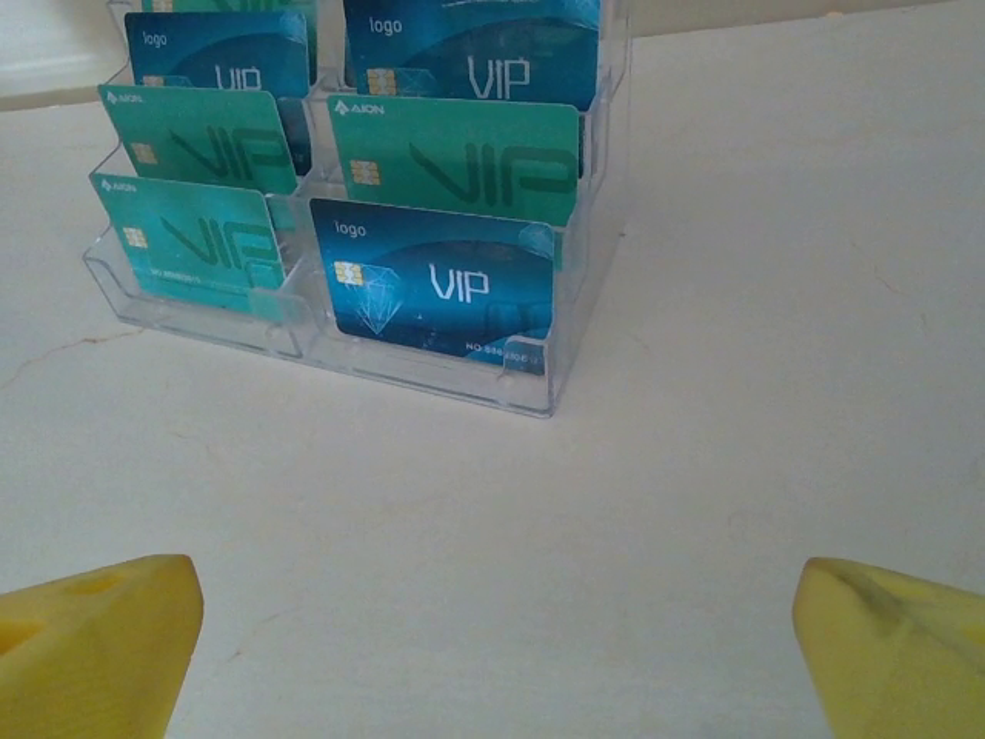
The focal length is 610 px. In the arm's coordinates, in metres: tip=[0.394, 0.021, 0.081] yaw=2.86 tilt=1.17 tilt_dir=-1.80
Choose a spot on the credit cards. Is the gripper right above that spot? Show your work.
Credit cards: at (433, 294)
Where the gripper would land: (533, 689)
Offset right in the picture ≈ -0.026 m
Offset up in the picture ≈ 0.113 m
Picture right, in the arm's axes = (cos(yaw), sin(yaw)) = (cos(2.86), sin(2.86)) = (-0.961, 0.278)
Picture up, in the arm's axes = (-sin(yaw), cos(yaw)) = (-0.278, -0.961)
Move = offset right * picture right + offset up * picture up = -0.026 * (-0.961, 0.278) + 0.113 * (-0.278, -0.961) = (-0.006, -0.116) m
Goal = tip + move = (0.394, 0.021) + (-0.006, -0.116) = (0.388, -0.095) m
Distance to move = sqrt((-0.006)^2 + (-0.116)^2) = 0.116 m
Lined up (within 0.02 m)? 0.116 >= 0.02, so no
